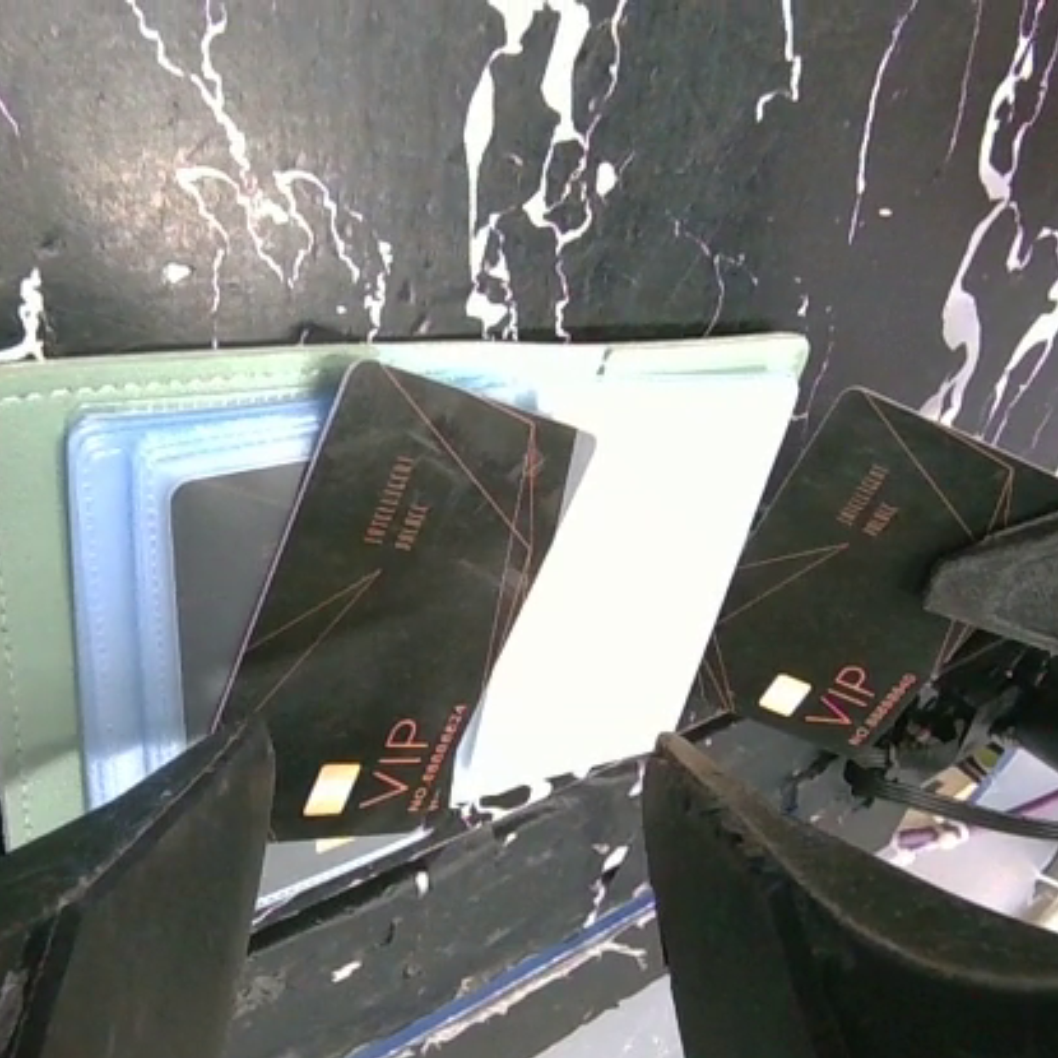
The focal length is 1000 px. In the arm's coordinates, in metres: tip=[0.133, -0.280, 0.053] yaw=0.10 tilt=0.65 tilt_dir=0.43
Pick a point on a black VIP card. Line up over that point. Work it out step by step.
Black VIP card: pixel (824, 643)
Spot straight below the gripper: (361, 653)
Gap right in the image ≈ 0.110 m
Gap up in the image ≈ -0.039 m
Image right, in the arm's axes = (cos(yaw), sin(yaw)) = (cos(0.10), sin(0.10)) = (0.995, 0.100)
Image up, in the arm's axes = (-sin(yaw), cos(yaw)) = (-0.100, 0.995)
Move = gap right × image right + gap up × image up = 0.110 × (0.995, 0.100) + (-0.039) × (-0.100, 0.995) = (0.113, -0.028) m
New position = tip + move = (0.133, -0.280) + (0.113, -0.028) = (0.246, -0.308) m
Length of the move = √(0.113² + (-0.028)²) = 0.116 m
Already lined up (within 0.02 m)? 0.116 ≥ 0.02, so no
